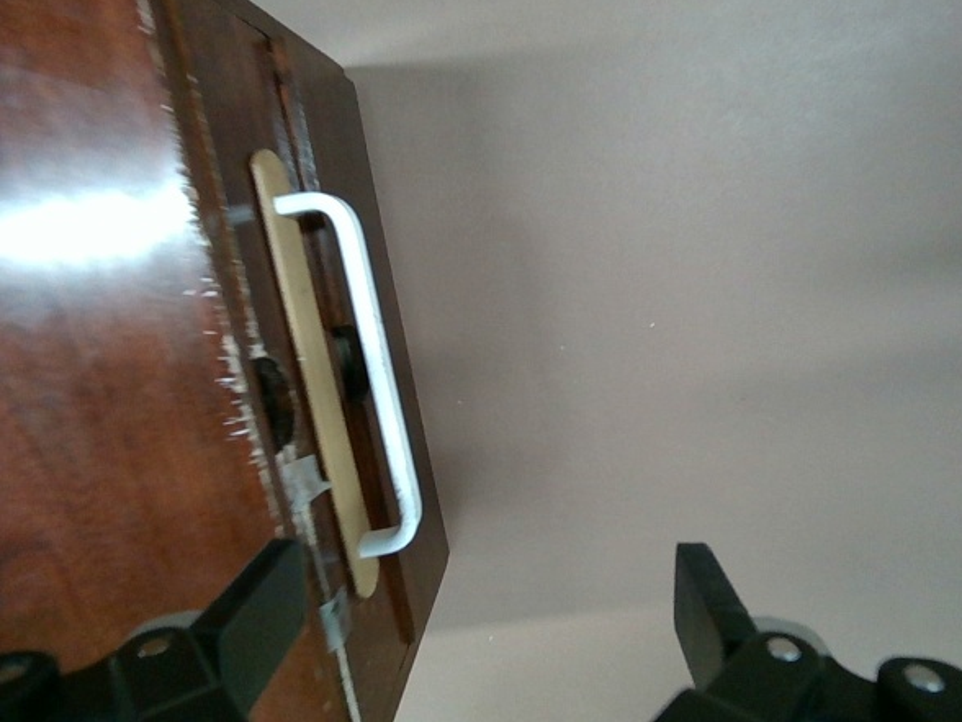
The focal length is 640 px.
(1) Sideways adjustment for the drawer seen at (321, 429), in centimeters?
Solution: Left 7.9 centimeters.
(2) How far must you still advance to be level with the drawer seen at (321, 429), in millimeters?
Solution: About 108 millimeters.
